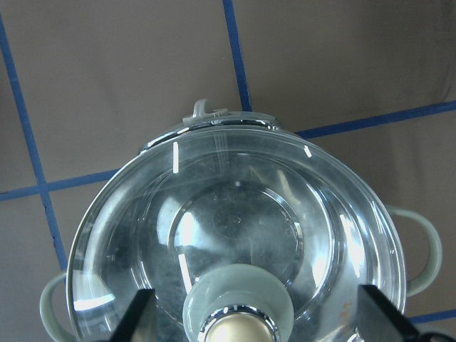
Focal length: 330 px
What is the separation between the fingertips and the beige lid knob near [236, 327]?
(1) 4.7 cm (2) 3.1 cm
(2) 3.1 cm
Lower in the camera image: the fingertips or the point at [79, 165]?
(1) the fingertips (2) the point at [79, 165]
(1) the fingertips
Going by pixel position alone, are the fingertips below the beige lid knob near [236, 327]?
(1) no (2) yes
(1) no
